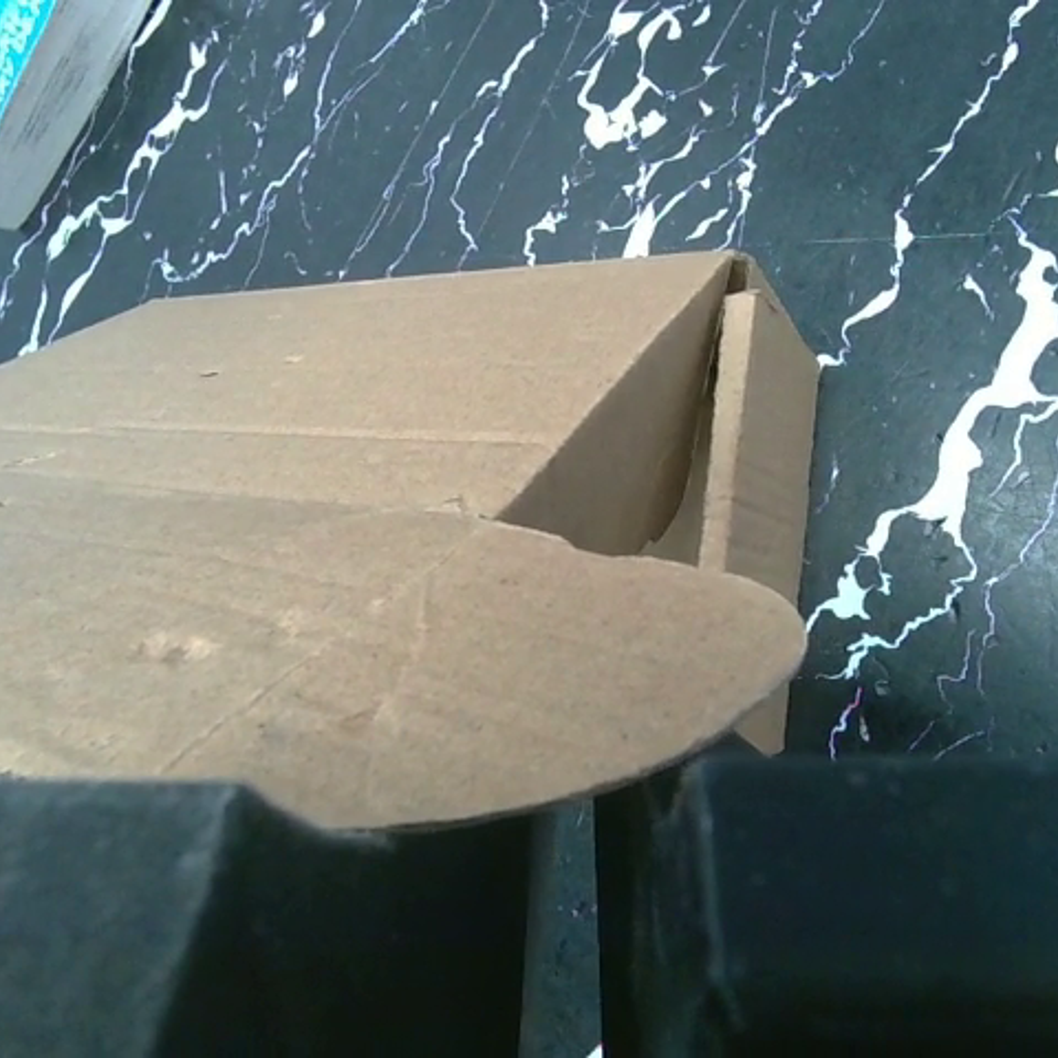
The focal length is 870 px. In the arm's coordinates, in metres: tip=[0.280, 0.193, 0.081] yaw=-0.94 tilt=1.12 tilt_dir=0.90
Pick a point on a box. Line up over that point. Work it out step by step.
Box: at (358, 397)
Going straight down, the gripper lands at: (576, 634)
Offset right in the image ≈ -0.020 m
Offset up in the image ≈ 0.036 m
Image right, in the arm's axes = (cos(yaw), sin(yaw)) = (cos(-0.94), sin(-0.94)) = (0.590, -0.808)
Image up, in the arm's axes = (-sin(yaw), cos(yaw)) = (0.808, 0.590)
Move = offset right × image right + offset up × image up = -0.020 × (0.590, -0.808) + 0.036 × (0.808, 0.590) = (0.017, 0.037) m
Goal = tip + move = (0.280, 0.193) + (0.017, 0.037) = (0.297, 0.230) m
Length of the move = √(0.017² + 0.037²) = 0.041 m
Lined up before the move (within 0.02 m)? 0.041 ≥ 0.02, so no
